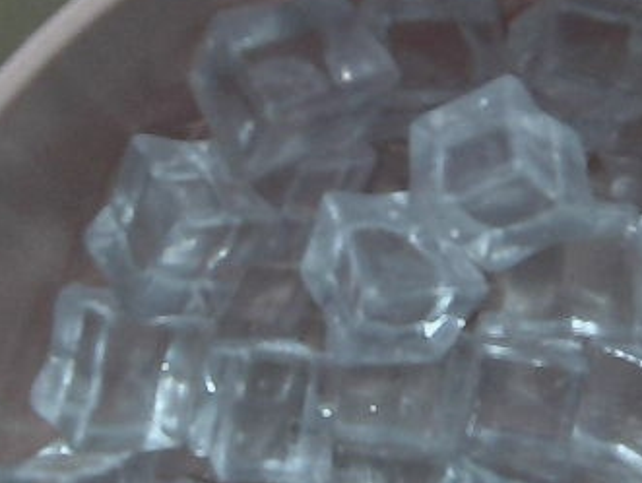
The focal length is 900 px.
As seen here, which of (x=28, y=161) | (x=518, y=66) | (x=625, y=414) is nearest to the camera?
(x=28, y=161)

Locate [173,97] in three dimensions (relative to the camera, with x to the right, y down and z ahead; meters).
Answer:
(-0.022, -0.022, 0.133)

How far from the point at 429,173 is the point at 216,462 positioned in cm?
6.7

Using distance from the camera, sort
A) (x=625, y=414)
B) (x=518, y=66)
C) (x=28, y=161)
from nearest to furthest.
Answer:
(x=28, y=161)
(x=518, y=66)
(x=625, y=414)

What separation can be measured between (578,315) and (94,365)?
8.3 centimetres

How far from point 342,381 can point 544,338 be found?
3.6cm

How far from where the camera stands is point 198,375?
0.161 meters

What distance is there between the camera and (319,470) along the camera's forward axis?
0.168 m

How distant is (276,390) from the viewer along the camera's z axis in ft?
0.540

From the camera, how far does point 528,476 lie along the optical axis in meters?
0.167

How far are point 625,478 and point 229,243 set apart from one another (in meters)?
0.083

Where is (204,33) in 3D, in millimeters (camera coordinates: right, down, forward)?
(-16, -29, 123)

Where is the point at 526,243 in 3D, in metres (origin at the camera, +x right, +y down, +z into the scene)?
(0.034, 0.000, 0.150)

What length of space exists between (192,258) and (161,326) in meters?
0.013

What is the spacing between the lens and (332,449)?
0.167 metres

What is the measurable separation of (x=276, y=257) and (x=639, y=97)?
6.6 cm

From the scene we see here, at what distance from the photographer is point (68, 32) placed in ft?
0.345

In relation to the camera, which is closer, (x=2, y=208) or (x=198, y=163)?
(x=2, y=208)

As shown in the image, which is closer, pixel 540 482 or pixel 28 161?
pixel 28 161

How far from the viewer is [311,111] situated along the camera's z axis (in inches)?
5.52

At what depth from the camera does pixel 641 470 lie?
0.164 meters

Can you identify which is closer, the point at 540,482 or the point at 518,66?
the point at 518,66

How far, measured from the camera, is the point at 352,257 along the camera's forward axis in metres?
0.153
